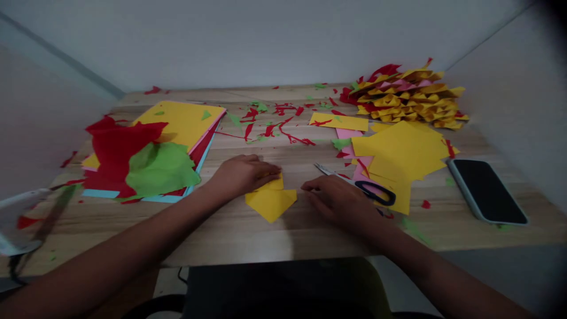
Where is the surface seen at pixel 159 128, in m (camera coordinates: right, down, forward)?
(-0.304, -0.096, 0.341)

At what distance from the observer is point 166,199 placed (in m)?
0.28

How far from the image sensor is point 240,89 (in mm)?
451

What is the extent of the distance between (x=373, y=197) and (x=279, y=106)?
38.4 centimetres

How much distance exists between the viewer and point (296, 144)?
340 millimetres

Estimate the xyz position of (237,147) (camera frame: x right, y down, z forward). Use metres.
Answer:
(-0.112, -0.036, 0.340)

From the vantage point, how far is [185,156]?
0.31m

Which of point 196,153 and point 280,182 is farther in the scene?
point 196,153

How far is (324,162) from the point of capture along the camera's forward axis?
0.31 meters

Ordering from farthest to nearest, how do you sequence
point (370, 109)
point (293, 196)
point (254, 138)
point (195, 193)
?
point (370, 109) → point (254, 138) → point (293, 196) → point (195, 193)

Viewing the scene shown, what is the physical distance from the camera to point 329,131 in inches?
14.03

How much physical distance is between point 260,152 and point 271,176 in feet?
0.29

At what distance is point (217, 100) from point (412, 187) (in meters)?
0.58

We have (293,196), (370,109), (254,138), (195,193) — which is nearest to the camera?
(195,193)

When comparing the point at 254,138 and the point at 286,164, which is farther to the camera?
the point at 254,138

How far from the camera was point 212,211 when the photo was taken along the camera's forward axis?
22.1 cm

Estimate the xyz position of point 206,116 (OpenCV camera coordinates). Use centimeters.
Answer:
(-21.1, -15.2, 38.2)

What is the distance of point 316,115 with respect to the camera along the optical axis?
0.39 metres

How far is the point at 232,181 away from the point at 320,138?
0.24 metres

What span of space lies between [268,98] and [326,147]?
276mm

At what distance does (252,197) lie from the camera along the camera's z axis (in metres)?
0.27

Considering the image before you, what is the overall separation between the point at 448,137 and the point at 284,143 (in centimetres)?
40.8

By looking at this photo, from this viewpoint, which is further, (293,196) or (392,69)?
(392,69)
